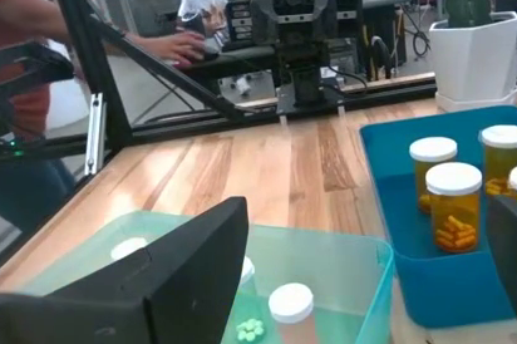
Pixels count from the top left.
Relative to my fingers, the medicine bottles near <454, 209> is on my right.
The gripper's remaining advance to be level with the medicine bottles near <454, 209> is 0.201 meters.
